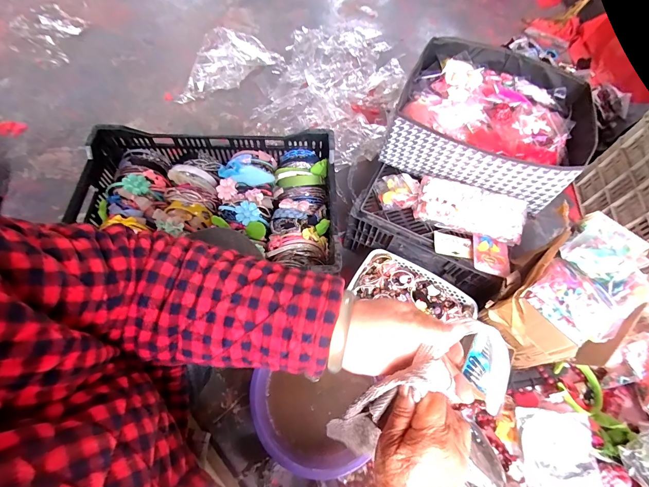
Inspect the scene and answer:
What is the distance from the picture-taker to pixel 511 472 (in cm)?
68.5

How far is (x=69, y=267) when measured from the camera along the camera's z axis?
0.733 feet

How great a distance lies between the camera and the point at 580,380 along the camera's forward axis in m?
0.766

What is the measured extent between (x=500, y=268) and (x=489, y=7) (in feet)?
5.591

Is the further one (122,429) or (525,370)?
(525,370)

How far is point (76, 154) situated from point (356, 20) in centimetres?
129.7

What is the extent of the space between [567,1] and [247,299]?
2.194 metres

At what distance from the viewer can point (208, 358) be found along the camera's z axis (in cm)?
28.0

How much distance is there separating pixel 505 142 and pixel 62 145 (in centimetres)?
138.5

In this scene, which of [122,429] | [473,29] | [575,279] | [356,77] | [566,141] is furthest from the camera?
[473,29]

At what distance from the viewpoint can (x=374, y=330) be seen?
27.8 centimetres

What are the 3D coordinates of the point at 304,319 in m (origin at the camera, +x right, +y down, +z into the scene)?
(-0.017, 0.065, 0.264)

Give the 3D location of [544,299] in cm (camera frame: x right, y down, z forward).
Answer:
(41.2, 10.5, 58.2)

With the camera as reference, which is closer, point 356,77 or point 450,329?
point 450,329

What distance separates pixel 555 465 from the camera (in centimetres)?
65.4

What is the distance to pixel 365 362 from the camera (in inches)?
11.61

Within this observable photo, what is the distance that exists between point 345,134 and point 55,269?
981 mm

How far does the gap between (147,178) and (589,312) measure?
1.010 meters

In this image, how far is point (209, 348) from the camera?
27.4cm

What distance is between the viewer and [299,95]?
40.39 inches

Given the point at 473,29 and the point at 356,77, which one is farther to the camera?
the point at 473,29

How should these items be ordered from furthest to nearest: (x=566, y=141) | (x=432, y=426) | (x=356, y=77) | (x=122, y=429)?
(x=356, y=77), (x=566, y=141), (x=432, y=426), (x=122, y=429)

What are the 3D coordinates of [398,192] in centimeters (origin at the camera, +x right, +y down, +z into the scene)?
(17.4, -12.1, 73.3)
